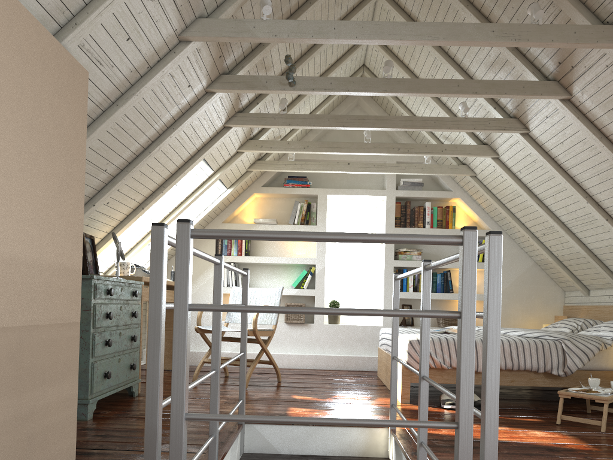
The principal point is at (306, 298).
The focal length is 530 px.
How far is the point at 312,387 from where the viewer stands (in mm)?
4089

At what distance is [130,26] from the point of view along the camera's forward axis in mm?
2172

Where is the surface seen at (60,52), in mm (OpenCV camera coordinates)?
(-876, -874, 1872)

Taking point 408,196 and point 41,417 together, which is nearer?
point 41,417

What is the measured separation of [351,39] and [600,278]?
3.23 metres

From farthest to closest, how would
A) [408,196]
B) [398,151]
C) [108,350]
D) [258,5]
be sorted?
[408,196]
[398,151]
[108,350]
[258,5]

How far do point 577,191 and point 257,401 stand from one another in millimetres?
2626

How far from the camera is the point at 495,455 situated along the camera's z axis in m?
1.23

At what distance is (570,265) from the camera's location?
474 centimetres

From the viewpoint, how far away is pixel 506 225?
5.17 meters

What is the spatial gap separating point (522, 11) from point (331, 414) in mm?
2449

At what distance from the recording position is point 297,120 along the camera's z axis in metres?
3.65

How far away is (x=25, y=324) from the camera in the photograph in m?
1.70

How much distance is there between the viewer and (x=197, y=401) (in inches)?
133

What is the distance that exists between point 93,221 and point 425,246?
3.40 m

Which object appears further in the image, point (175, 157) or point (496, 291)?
point (175, 157)

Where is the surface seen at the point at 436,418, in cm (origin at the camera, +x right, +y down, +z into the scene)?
(76, 70, 308)

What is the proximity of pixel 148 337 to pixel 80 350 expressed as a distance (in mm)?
1729

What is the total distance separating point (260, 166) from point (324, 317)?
1.70 m

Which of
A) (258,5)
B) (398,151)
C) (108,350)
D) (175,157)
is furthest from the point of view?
(398,151)

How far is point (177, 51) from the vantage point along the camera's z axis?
8.22 ft

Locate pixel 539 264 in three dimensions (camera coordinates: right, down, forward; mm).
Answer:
(2337, -342, 5290)

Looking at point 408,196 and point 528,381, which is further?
point 408,196
